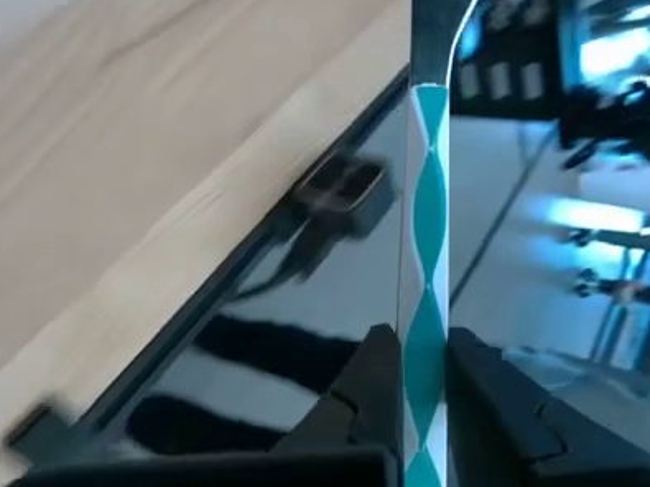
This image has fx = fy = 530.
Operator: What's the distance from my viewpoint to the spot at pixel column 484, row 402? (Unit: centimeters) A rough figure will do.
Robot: Estimated at 7 centimeters.
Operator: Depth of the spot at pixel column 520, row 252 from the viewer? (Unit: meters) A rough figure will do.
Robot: I'd estimate 3.04 meters.
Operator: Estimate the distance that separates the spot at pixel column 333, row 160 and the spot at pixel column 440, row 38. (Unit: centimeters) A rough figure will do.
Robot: About 22 centimeters, straight-line.
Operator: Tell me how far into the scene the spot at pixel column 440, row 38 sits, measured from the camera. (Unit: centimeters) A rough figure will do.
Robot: I'd say 11 centimeters.
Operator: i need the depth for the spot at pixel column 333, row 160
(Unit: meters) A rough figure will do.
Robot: About 0.33 meters.
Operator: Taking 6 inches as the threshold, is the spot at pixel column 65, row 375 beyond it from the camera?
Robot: Yep.
